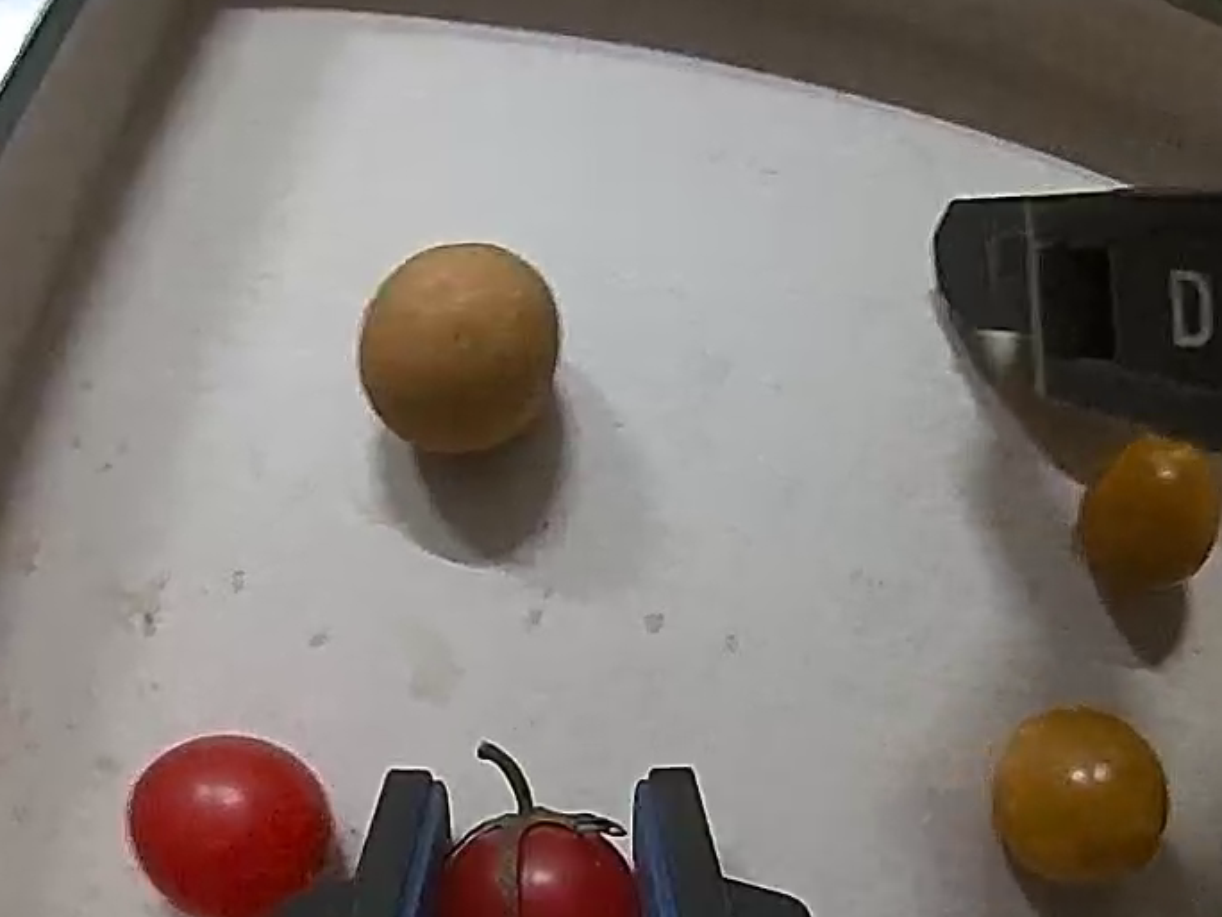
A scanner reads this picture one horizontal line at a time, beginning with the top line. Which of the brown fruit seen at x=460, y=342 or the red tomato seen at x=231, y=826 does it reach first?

the brown fruit

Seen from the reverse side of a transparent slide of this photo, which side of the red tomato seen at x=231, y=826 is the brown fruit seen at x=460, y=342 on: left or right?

left

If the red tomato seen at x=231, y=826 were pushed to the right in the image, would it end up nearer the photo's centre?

yes

